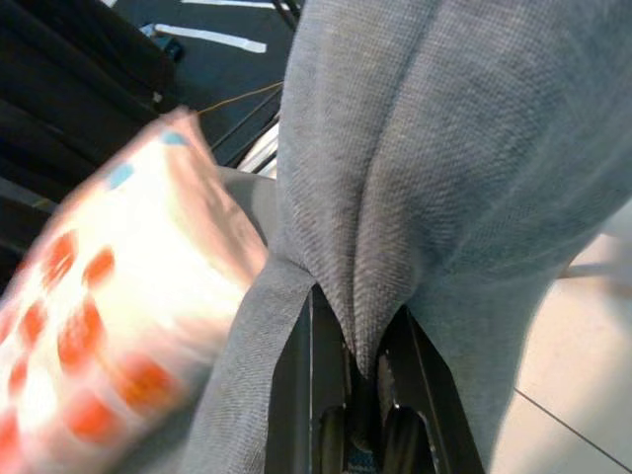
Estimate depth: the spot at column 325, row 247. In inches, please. 3.2 inches
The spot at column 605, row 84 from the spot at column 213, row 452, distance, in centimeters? 12.6 centimeters
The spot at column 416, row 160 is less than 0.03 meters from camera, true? no
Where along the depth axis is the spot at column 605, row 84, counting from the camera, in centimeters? 7.1 centimeters
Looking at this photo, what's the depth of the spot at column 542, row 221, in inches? 3.7 inches
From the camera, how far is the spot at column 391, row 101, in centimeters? 7.0 centimeters
